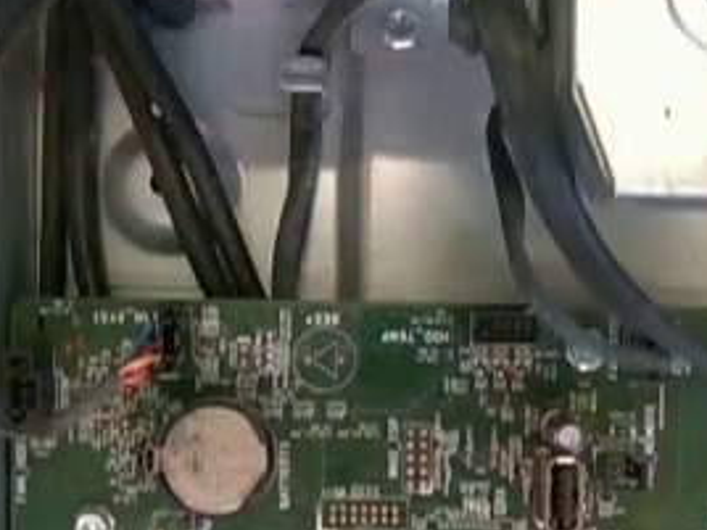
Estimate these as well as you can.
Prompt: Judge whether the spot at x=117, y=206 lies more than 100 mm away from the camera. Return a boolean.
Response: true

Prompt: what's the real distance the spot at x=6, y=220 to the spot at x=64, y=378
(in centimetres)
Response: 3.2 cm

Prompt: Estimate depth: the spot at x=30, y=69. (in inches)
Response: 8.7 in

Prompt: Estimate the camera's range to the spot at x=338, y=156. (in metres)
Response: 0.221 m

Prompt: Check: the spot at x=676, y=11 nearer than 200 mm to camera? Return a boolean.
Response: true

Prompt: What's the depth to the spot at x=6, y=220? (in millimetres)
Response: 209 mm

